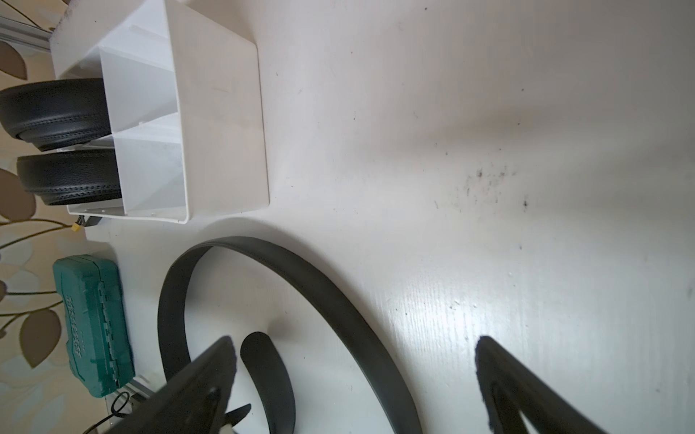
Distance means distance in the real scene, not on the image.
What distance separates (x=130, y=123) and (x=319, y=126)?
0.664ft

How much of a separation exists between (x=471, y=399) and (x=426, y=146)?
17.4 cm

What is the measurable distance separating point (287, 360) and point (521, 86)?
300 mm

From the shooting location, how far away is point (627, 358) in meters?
0.14

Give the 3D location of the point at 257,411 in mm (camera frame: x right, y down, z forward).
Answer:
(-113, 226, 299)

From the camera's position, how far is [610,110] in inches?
5.01

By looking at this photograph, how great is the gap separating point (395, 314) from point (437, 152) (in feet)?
0.40

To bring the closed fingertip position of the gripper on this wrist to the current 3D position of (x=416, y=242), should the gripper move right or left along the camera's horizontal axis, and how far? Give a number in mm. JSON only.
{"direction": "right", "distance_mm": 50}

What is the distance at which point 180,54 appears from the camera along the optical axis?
0.17 m

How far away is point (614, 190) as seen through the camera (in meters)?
0.13

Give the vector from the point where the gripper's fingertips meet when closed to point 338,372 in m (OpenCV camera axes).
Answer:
(-0.011, 0.090, 0.137)

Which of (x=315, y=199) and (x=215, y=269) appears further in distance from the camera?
(x=215, y=269)

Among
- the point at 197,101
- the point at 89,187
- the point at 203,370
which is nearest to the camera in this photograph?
the point at 203,370

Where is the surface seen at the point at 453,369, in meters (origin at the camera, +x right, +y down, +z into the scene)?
(0.078, 0.107, 0.181)

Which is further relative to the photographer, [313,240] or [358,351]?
[313,240]

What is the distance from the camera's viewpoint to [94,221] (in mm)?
477

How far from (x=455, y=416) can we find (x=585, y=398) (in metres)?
0.08

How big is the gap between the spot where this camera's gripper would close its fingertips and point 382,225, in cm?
11.1

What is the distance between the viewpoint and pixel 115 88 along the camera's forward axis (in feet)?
0.78

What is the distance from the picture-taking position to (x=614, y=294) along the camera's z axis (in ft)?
0.44

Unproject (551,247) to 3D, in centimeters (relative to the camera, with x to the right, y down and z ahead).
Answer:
(12.1, 1.9, 14.6)

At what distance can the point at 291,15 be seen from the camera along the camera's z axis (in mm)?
213

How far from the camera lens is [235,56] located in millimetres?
211

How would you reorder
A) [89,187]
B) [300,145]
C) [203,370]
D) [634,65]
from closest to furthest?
1. [203,370]
2. [634,65]
3. [300,145]
4. [89,187]

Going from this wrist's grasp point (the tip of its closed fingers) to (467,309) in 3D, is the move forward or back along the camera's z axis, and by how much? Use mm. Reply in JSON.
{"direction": "forward", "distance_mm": 77}

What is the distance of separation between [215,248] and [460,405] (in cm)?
29.4
